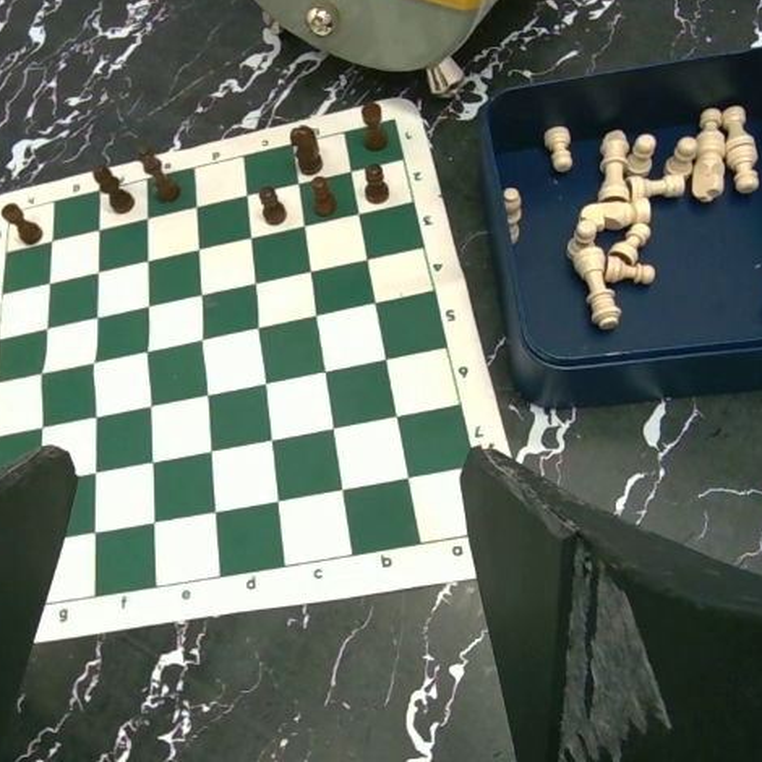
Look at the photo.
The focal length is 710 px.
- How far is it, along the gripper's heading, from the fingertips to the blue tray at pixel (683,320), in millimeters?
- 192 mm
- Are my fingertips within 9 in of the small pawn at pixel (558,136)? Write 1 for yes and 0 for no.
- 0
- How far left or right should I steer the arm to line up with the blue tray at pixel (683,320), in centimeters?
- 22.6 cm right
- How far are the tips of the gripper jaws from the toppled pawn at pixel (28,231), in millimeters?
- 427 mm
